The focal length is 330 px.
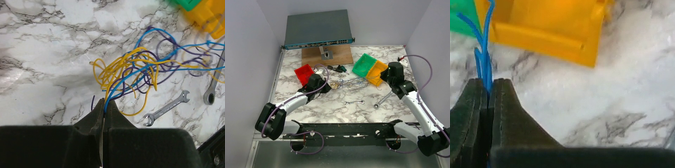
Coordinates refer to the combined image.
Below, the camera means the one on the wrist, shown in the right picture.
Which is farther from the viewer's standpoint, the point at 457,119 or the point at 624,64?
the point at 624,64

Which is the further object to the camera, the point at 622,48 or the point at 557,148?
the point at 622,48

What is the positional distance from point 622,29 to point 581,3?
0.050 metres

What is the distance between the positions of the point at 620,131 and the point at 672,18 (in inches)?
4.79

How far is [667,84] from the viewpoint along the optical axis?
1.112ft

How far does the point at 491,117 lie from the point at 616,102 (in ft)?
0.859

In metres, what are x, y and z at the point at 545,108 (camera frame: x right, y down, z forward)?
(-0.019, 0.026, 0.366)

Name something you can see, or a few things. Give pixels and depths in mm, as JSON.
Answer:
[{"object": "yellow bin", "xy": [550, 38], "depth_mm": 316}]

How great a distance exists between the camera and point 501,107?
4.14 inches

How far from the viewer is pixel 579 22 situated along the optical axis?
13.93 inches

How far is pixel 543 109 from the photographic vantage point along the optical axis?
36.6 cm

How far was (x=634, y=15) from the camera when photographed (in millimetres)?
345

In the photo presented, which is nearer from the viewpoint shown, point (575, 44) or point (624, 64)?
point (575, 44)

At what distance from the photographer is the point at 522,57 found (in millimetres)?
371

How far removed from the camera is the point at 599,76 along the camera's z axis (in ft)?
1.157

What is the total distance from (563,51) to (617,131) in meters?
0.098

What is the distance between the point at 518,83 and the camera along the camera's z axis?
372mm

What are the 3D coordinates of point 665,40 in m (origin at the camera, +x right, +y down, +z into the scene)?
(0.098, -0.043, 0.339)
